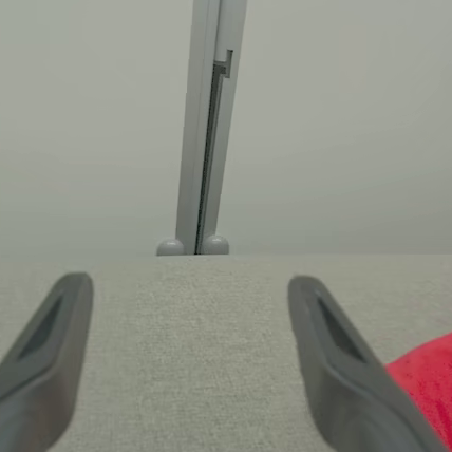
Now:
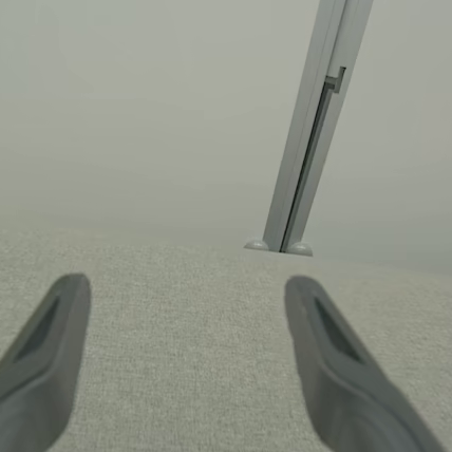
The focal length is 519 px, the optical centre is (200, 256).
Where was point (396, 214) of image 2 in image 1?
[306, 195]
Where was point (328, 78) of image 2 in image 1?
[217, 63]
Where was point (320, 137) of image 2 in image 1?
[218, 126]
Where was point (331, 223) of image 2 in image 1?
[242, 212]
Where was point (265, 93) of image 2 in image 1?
[153, 86]
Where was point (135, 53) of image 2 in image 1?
[5, 57]
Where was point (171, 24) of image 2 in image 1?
[39, 22]
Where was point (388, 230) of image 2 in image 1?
[300, 212]
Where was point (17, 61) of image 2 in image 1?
out of view
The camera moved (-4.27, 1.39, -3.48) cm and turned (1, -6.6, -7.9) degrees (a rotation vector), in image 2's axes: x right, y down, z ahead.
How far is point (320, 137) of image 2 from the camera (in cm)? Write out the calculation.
Same point in image 1: (218, 126)
Lens distortion: small
Without the rotation = (218, 126) rotated by (-1, 6.6, 7.9) degrees = (295, 142)
Parallax in x = 295 - 320 = -25 px
Pixels from centre = 295 - 200 = 95 px
Depth = (focal length * move right - pixels from centre * move ahead) / parallax = (519 * (-4.27) - 95 * (-3.48)) / (-25) = (-2216.13 - (-330.6)) / (-25) = -1885.53 / (-25) = 75.4 cm
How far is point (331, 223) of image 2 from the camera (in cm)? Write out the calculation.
Same point in image 1: (242, 212)
Lens distortion: small
Without the rotation = (242, 212) rotated by (-1, 6.6, 7.9) degrees = (308, 231)
Parallax in x = 308 - 331 = -23 px
Pixels from centre = 308 - 200 = 108 px
Depth = (focal length * move right - pixels from centre * move ahead) / parallax = (519 * (-4.27) - 108 * (-3.48)) / (-23) = (-2216.13 - (-375.84)) / (-23) = -1840.29 / (-23) = 80.0 cm
